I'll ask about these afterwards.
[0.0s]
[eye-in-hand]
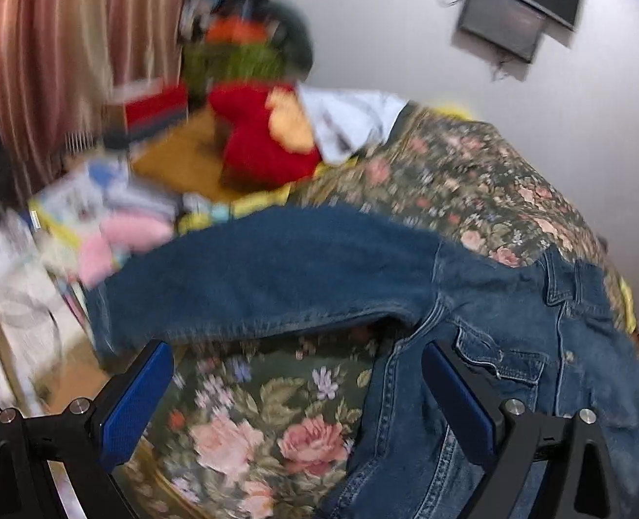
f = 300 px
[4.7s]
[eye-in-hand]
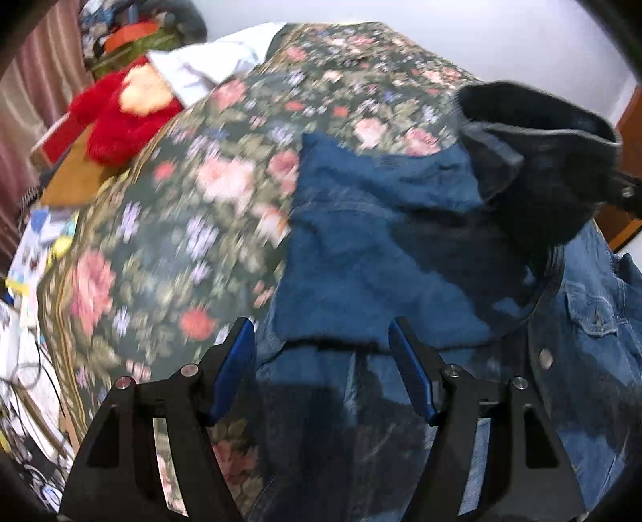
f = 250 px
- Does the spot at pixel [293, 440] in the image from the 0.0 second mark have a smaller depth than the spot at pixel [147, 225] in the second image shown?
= no
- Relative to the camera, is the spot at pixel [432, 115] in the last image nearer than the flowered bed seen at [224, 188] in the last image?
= no
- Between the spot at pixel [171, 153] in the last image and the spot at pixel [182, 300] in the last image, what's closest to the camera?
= spot at pixel [182, 300] in the last image
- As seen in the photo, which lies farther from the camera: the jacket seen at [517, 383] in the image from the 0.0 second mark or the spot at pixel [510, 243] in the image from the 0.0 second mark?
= spot at pixel [510, 243] in the image from the 0.0 second mark
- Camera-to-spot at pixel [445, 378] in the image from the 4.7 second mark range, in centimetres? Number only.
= 6.9
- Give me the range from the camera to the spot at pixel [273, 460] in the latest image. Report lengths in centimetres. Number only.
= 12.2
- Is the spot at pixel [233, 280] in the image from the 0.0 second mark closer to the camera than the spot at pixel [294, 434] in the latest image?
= no
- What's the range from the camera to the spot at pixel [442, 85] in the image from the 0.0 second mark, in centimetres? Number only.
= 127.2
